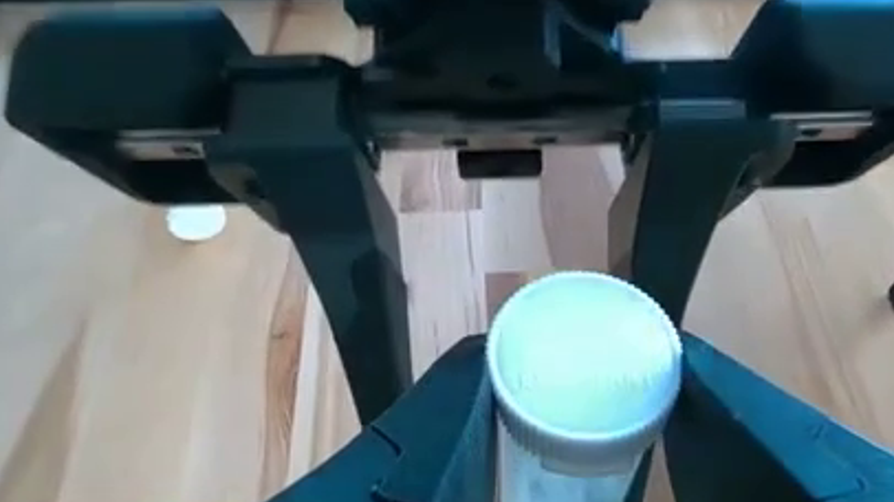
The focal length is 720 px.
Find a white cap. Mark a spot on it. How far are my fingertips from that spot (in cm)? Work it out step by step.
Where the fingertips would meet: at (586, 362), depth ≈ 10.9 cm
White cap: at (582, 337), depth ≈ 9.6 cm
Forward = object depth − fingertip depth = 9.6 − 10.9 = -1.3 cm
Right of the fingertips ≈ -0.2 cm
Down from the fingertips ≈ -0.5 cm
Total distance = √(forward² + right² + down²) = √((-1.3)² + (-0.2)² + (-0.5)²) = 1.4 cm
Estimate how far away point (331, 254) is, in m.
0.158
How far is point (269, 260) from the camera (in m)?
0.362
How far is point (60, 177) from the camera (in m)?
0.386
